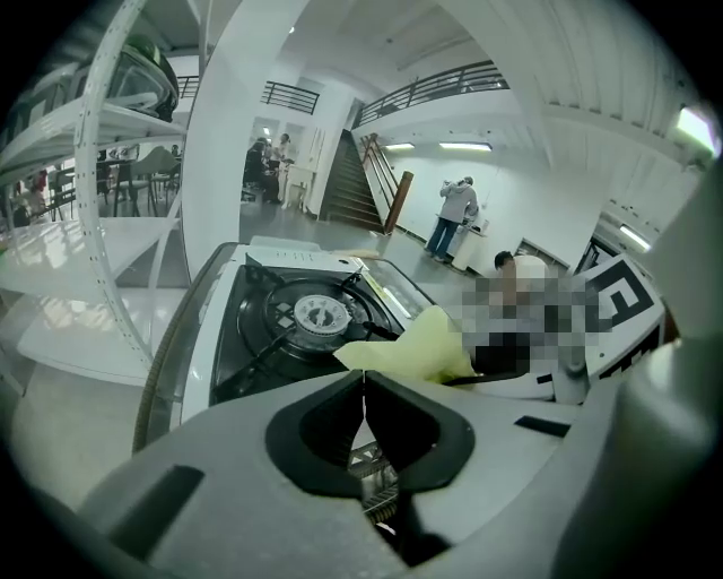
Depth reading at the stove located at 299,317 (cm)? Answer: 18.7 centimeters.
Report the depth value at pixel 290,402. [cm] Answer: 6.1 centimeters.
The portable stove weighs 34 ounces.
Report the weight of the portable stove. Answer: The portable stove weighs 34 ounces.
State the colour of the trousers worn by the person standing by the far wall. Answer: Blue
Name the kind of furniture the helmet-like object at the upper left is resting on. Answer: The helmet-like object is resting on a shelf.
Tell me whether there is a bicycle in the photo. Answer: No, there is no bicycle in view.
Estimate how far pixel 420,346 lies from the stove located at 299,317 in the physical scene. [cm] Answer: 13.2 centimeters.
